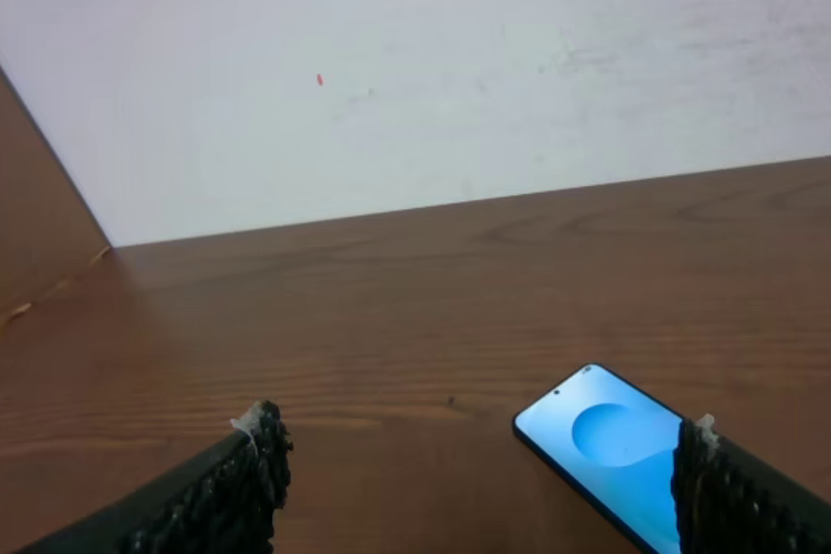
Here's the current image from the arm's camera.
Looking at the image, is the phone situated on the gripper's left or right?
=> right
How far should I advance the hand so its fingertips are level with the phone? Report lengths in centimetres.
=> about 14.4 centimeters
